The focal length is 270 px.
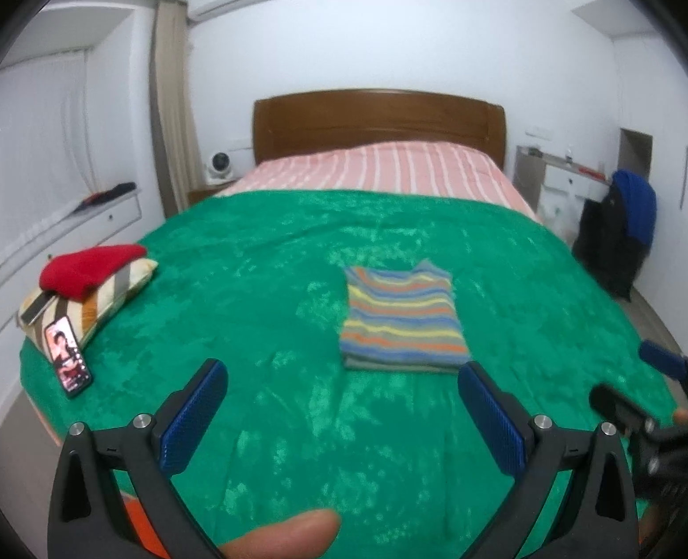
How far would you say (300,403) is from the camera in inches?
12.33

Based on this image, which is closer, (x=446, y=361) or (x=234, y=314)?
(x=446, y=361)

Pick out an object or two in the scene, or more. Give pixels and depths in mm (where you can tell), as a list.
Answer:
- striped pillow (101, 297)
- phone (67, 353)
- wooden headboard (380, 119): 1643 mm
- folded striped garment (403, 319): 440 mm
- red folded cloth (89, 270)
- chair (619, 231)

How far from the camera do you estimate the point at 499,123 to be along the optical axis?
148.8 centimetres

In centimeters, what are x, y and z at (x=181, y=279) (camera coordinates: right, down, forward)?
(-38.3, -0.2, 56.5)

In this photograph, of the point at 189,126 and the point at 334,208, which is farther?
the point at 189,126

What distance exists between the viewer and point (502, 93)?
1421mm

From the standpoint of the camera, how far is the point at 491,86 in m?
1.42

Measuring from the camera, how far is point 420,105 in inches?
61.14

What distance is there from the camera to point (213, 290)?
52.4cm

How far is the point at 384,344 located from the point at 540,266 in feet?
1.78

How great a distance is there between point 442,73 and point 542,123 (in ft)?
2.89

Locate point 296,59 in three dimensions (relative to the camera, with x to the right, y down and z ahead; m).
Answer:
(-0.354, -1.671, 1.553)

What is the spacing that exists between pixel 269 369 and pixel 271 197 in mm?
933

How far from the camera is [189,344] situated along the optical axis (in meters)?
0.39

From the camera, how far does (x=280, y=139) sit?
1.81 meters

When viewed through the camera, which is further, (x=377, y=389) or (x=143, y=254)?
(x=143, y=254)

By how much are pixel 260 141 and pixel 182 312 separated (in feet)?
5.95
